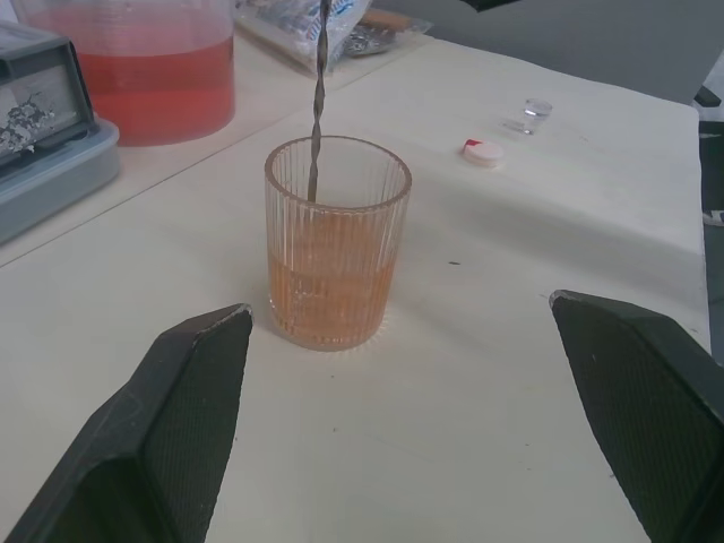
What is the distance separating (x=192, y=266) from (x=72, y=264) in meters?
0.075

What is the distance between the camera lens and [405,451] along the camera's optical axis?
0.672 feet

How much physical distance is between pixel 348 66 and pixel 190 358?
0.577 metres

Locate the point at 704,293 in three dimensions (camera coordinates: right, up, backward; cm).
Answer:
(23.7, -2.0, -30.9)

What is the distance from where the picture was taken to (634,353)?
0.073 meters

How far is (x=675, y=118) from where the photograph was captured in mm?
565

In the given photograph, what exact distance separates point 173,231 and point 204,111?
0.136 meters

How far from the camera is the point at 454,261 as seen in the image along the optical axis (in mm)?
310

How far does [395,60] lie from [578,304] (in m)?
0.606

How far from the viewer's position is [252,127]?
17.06 inches

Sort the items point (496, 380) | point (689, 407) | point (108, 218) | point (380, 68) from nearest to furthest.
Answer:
point (689, 407) < point (496, 380) < point (108, 218) < point (380, 68)

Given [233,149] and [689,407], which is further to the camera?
[233,149]

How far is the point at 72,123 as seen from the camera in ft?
1.004

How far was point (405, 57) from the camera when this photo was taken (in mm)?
635

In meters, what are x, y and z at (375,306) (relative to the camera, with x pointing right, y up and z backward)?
(0.004, -0.021, -0.232)

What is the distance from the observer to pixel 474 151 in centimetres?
41.7

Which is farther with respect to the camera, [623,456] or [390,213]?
[390,213]

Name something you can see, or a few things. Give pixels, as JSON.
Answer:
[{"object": "glass", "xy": [336, 241]}]
